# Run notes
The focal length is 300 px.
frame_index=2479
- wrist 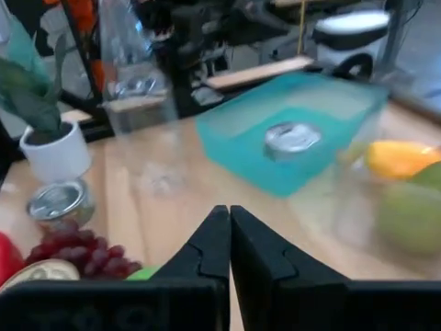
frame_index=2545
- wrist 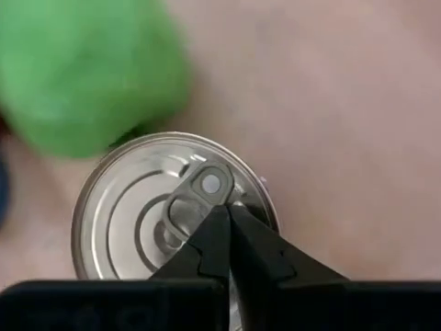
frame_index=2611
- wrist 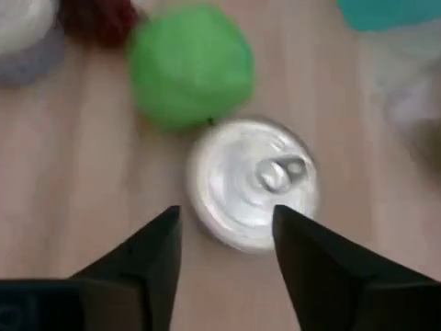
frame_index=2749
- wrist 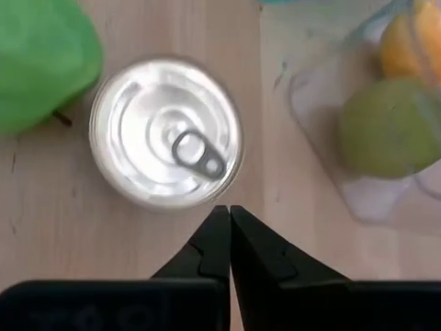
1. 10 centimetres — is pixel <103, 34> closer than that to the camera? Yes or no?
No.
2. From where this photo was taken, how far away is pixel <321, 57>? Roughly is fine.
Close to 27 centimetres.
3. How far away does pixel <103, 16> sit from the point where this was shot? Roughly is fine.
Around 19 centimetres.
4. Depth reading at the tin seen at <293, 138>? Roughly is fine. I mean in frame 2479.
Roughly 46 centimetres from the viewpoint.
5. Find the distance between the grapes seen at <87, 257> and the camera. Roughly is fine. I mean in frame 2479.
I'd estimate 30 centimetres.
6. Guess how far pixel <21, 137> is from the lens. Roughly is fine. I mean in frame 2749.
Somewhere near 16 centimetres.
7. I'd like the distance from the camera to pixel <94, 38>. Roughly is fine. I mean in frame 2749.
Approximately 13 centimetres.
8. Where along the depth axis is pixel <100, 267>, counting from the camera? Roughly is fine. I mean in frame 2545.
Roughly 11 centimetres from the viewpoint.
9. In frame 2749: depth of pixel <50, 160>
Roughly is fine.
I'd say 17 centimetres.
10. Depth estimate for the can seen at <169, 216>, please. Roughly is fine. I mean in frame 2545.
I'd estimate 11 centimetres.
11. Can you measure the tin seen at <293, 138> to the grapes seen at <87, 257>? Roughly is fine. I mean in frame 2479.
Looks like 33 centimetres.
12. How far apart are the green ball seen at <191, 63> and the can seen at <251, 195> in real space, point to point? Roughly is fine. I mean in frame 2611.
Estimated: 9 centimetres.
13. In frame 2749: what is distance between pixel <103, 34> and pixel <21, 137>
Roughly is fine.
It comes to 8 centimetres.
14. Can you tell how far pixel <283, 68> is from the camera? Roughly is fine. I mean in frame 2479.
Looks like 77 centimetres.
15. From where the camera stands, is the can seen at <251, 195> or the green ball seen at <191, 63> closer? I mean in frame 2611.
The green ball, by the look of it.
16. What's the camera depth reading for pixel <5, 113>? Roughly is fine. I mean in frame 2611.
About 19 centimetres.
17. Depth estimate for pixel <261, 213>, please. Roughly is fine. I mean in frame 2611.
Around 19 centimetres.
